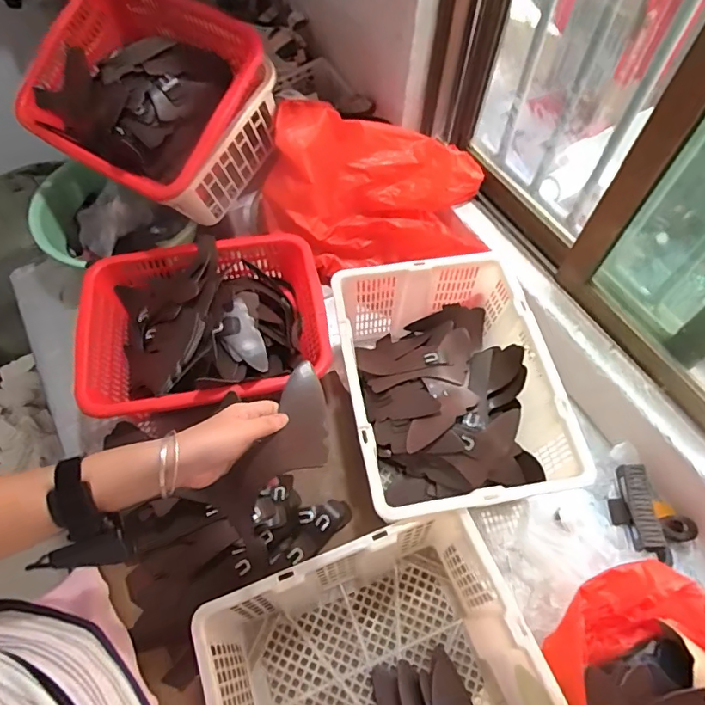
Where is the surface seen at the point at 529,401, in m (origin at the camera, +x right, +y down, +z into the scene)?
(0.273, 0.076, 0.773)

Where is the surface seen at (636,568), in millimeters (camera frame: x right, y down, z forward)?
(354, 269, 622)

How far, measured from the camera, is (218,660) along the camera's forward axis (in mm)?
570

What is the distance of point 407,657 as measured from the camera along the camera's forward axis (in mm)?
679

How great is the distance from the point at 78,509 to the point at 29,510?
0.123ft

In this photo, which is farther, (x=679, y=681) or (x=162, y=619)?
(x=162, y=619)

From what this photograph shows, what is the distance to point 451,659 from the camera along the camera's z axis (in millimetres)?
680

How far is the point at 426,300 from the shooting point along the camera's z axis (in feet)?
2.88

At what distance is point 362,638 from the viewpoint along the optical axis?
27.25 inches

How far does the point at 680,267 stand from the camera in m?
0.78

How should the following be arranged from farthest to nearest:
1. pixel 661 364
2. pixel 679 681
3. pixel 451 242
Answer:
pixel 451 242 > pixel 661 364 > pixel 679 681

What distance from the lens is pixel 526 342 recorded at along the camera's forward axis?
0.76 meters

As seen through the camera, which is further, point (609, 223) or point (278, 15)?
point (278, 15)

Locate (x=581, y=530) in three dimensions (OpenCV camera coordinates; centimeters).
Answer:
(33.3, 25.8, 72.6)

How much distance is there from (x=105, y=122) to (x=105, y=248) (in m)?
0.22

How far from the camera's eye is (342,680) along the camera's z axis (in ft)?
2.18

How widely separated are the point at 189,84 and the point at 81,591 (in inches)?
30.07

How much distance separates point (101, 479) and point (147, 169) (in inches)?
23.62

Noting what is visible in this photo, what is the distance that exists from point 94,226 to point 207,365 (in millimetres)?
407

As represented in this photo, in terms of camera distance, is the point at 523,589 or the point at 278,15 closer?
the point at 523,589

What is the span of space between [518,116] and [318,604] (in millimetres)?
882

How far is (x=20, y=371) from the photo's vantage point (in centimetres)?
141.5

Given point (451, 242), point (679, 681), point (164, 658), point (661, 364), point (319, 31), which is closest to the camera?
point (679, 681)
